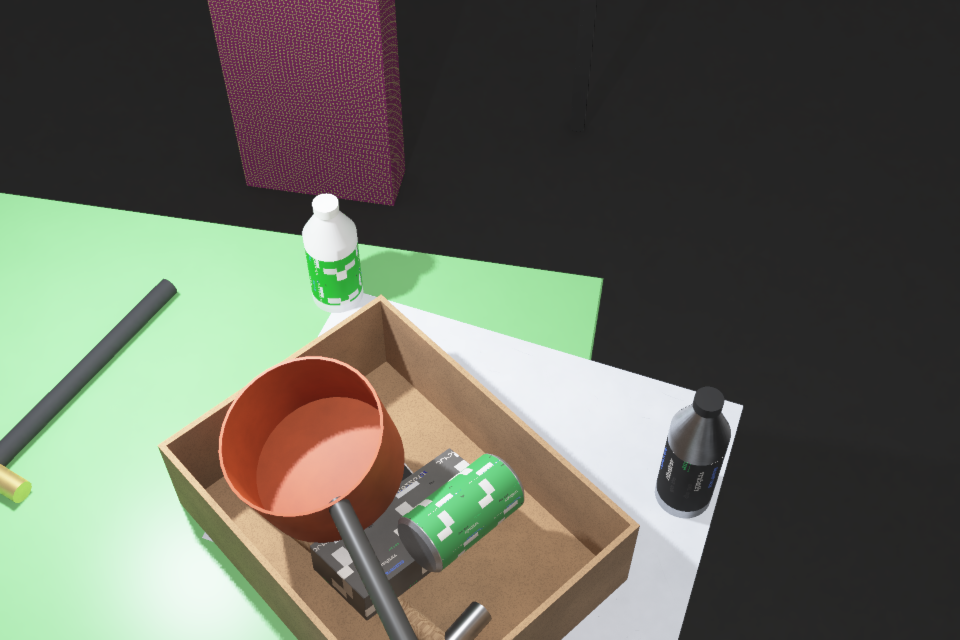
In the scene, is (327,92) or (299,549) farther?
(327,92)

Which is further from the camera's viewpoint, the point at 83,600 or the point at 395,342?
the point at 395,342

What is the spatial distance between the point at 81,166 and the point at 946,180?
2.12 m

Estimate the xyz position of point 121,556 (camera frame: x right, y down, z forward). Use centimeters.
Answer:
(-38.7, 25.5, 126.3)

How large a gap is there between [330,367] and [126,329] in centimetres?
35.6

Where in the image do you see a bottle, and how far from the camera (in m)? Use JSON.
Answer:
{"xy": [332, 257], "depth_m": 1.390}

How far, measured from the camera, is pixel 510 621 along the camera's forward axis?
121.6 centimetres

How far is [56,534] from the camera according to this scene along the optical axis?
127.9 cm

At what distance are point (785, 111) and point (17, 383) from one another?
7.145 feet

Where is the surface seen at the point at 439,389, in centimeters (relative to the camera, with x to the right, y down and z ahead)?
(-4.6, 8.0, 134.2)

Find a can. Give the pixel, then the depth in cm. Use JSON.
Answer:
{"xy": [461, 512], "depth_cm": 115.1}

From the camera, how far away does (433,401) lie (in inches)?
54.19

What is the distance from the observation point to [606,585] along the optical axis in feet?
3.95

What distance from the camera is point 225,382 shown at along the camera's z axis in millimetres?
1406

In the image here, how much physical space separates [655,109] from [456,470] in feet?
6.34

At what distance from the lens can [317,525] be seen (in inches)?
45.18

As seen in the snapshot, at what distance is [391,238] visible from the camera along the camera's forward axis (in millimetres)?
2727

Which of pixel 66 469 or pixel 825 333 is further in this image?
pixel 825 333

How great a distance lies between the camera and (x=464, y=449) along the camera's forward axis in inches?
52.97
